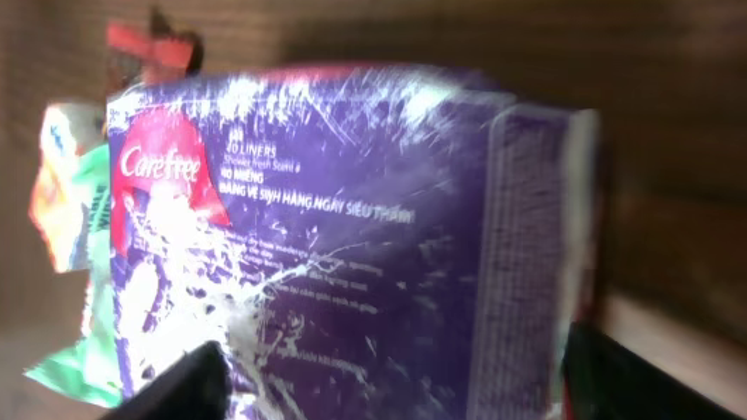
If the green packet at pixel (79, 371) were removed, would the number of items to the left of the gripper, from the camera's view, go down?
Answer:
yes
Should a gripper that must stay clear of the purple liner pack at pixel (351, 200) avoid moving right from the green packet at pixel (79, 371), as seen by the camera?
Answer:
yes
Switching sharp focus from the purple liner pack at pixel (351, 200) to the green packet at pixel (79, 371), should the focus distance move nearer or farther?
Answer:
farther
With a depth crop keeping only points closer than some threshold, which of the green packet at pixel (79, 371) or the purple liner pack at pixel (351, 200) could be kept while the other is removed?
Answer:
the purple liner pack
